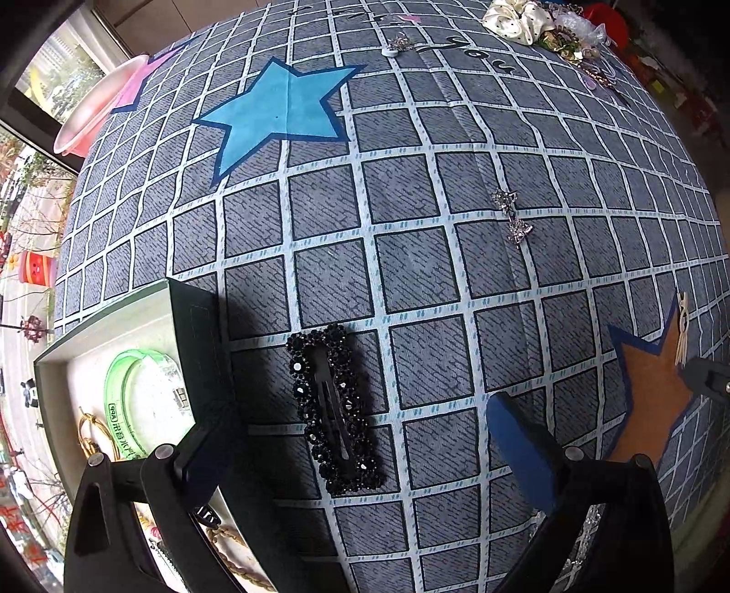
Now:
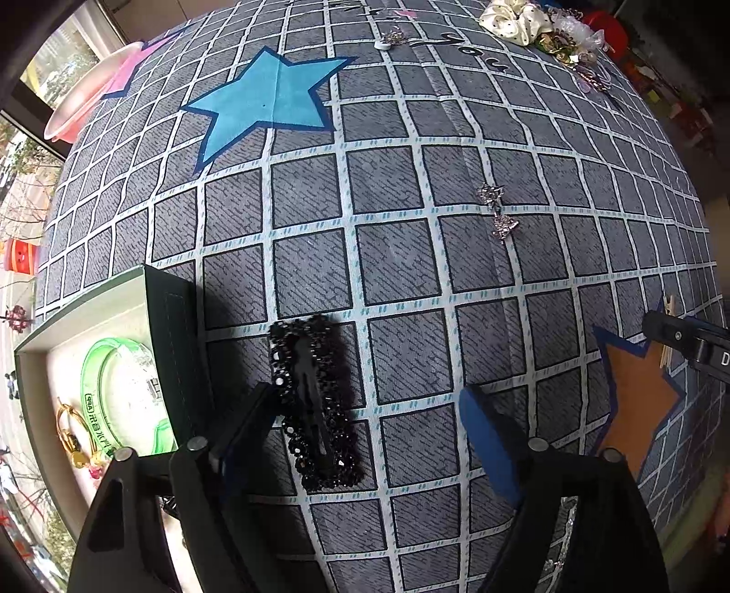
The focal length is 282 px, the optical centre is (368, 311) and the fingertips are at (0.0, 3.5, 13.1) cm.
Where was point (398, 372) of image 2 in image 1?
[420, 377]
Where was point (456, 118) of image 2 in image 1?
[467, 124]
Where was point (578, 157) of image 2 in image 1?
[588, 157]
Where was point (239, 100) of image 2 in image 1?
[251, 112]
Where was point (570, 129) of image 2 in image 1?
[578, 129]
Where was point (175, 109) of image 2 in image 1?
[187, 122]
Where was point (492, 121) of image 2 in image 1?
[501, 125]
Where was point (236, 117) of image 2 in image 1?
[250, 130]
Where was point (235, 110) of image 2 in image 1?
[248, 123]
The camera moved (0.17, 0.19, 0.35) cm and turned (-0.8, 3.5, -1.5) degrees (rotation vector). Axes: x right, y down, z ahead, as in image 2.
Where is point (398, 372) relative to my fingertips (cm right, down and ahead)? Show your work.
In image 1: (420, 377)
Lens distortion: small
With the camera's turn undone = (420, 377) rotated by (0.8, -3.5, 1.5) degrees = (401, 373)
Shift in x = 401 − 398 = 3 px, too small to triangulate
Estimated depth ≈ 12.2 cm
Right of the camera = (x − centre x) × depth ÷ focal length = (398 − 368) × 12.2 ÷ 282 = 1.3 cm
Down from the camera = (y − centre y) × depth ÷ focal length = (372 − 311) × 12.2 ÷ 282 = 2.6 cm
Offset = (right, down, depth) − fingertips = (1.3, 2.6, 12.2) − (0.0, 3.5, 13.1) = (1.3, -0.9, -0.9) cm
Would closing now pinch that exact spot? maybe
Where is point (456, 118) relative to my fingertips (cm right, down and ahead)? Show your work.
In image 1: (467, 124)
Lens distortion: too large to triangulate
Estimated depth ≈ 13.6 cm
Right of the camera ≈ 5.3 cm
Down from the camera ≈ -11.7 cm
Offset = (right, down, depth) − fingertips = (5.3, -11.7, 13.6) − (0.0, 3.5, 13.1) = (5.3, -15.2, 0.5) cm
Would closing now pinch that exact spot? no
